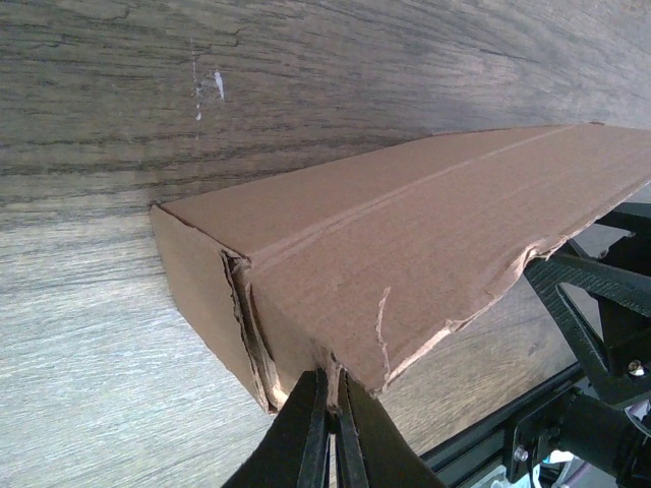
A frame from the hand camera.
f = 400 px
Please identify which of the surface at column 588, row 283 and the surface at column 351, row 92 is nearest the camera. the surface at column 588, row 283
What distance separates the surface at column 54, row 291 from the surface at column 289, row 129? around 12.5 centimeters
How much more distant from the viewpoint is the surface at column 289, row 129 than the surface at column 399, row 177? around 4.2 centimeters
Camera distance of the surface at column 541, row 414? around 38.7 centimeters
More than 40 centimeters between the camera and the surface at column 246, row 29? no
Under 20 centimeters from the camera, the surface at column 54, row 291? yes
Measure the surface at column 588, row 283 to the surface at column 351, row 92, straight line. around 14.9 centimeters
